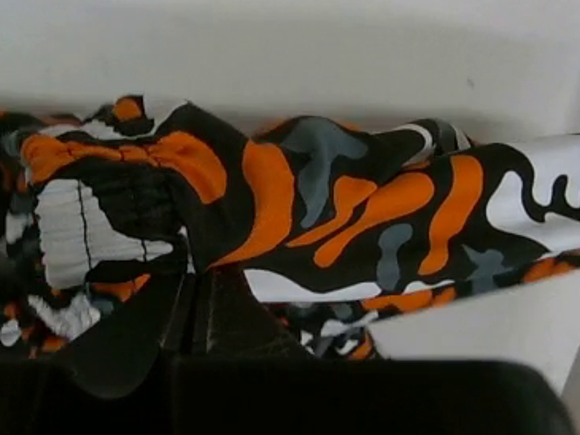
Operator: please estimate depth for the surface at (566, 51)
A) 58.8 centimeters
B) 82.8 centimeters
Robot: A)
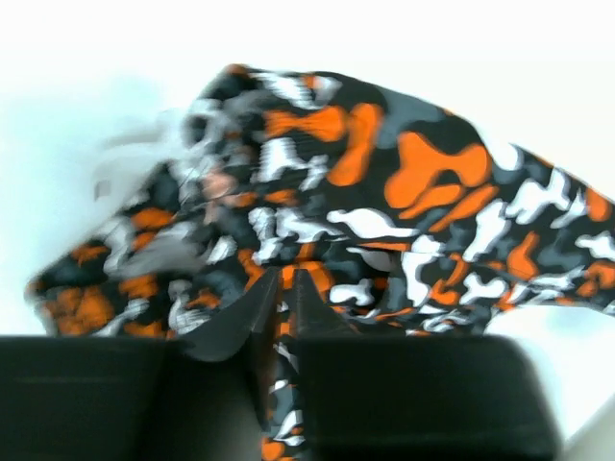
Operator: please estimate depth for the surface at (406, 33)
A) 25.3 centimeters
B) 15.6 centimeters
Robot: A)
